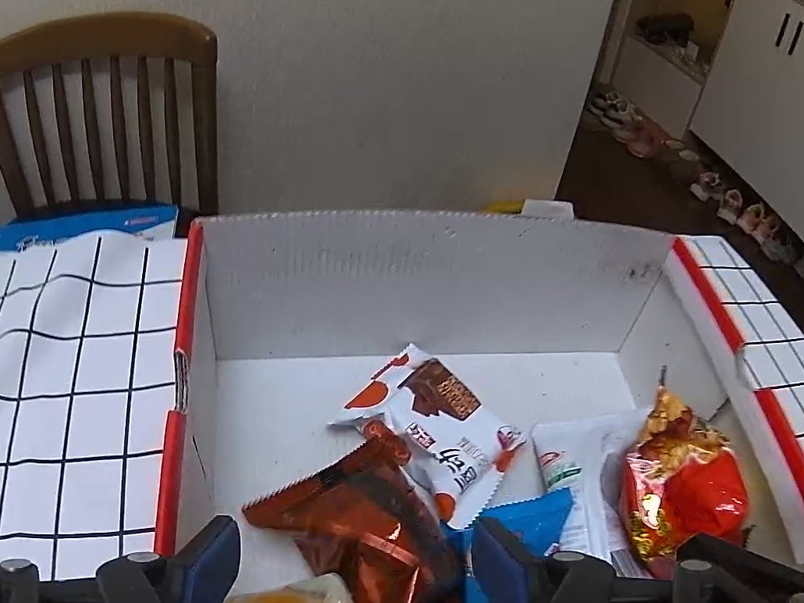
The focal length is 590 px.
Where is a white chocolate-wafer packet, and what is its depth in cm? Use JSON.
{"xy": [442, 430], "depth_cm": 29.3}
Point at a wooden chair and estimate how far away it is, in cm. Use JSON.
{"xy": [97, 38], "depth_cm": 73.0}
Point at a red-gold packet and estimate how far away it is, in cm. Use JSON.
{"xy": [684, 485], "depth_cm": 23.4}
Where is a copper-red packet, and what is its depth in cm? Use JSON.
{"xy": [364, 532], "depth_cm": 23.9}
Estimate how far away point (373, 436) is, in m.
0.30
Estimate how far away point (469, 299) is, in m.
0.33
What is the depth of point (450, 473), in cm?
28.1
